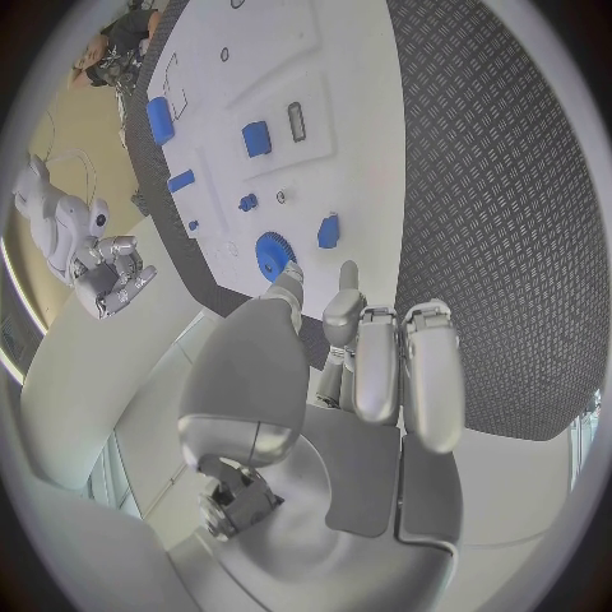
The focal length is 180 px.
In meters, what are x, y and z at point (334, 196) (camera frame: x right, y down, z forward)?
(0.022, -0.075, 0.133)

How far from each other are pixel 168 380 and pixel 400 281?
164.3 cm

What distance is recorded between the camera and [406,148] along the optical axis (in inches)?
3.49

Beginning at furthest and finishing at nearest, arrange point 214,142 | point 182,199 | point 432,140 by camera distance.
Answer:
point 182,199, point 214,142, point 432,140

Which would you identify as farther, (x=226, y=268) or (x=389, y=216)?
(x=226, y=268)

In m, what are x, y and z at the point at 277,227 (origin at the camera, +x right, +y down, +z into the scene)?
(-0.036, -0.076, 0.191)

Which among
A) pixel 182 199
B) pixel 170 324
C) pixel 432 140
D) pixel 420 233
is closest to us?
pixel 432 140

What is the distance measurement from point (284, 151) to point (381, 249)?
0.349 feet

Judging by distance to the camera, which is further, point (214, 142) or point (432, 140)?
point (214, 142)

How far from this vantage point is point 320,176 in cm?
12.6

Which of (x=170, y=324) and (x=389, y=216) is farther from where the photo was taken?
(x=170, y=324)

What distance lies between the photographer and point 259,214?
0.192 meters

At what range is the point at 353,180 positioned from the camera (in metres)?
0.116

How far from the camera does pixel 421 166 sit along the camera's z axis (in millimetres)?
90

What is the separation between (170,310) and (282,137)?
1.535 metres

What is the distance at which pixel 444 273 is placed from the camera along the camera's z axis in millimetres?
120

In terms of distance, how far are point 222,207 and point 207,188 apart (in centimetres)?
3.2

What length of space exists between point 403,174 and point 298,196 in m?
0.092

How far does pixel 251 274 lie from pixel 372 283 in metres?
0.200

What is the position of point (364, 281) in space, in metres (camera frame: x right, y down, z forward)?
(0.056, -0.023, 0.170)

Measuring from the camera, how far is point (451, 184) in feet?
0.274

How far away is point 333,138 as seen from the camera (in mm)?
102

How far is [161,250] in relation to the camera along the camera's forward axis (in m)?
1.029
